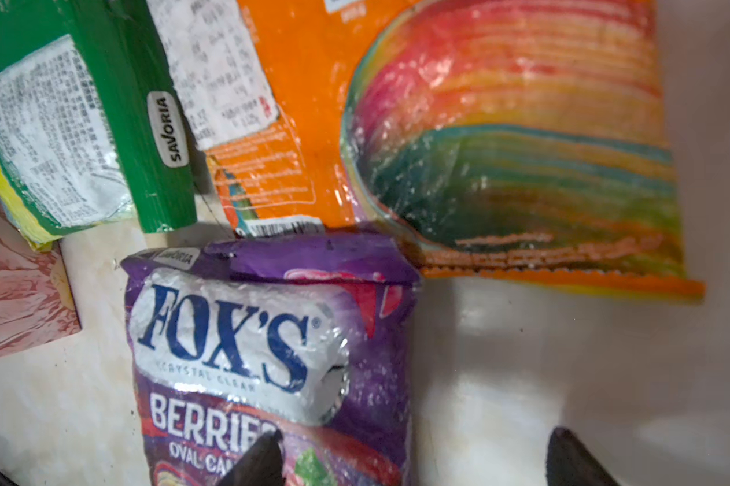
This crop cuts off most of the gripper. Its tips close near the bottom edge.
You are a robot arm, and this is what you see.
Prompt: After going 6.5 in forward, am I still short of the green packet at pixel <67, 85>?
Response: no

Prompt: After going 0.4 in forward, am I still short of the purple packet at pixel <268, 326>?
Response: yes

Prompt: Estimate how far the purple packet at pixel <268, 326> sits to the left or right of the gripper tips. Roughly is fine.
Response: Best guess: 0.04 m left.

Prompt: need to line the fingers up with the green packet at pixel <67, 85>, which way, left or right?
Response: My answer: left.

